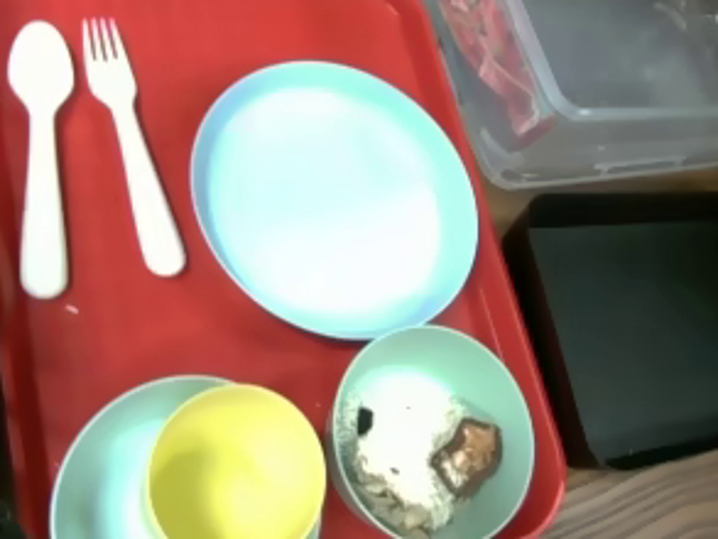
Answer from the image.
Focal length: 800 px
### In the sentence 'the plate at (x=332, y=184) is ___ than the yellow cup', which word makes the sentence false, bigger or smaller?
smaller

### If the yellow cup were pushed sideways toward the image's nearest edge, would it go right or left?
left

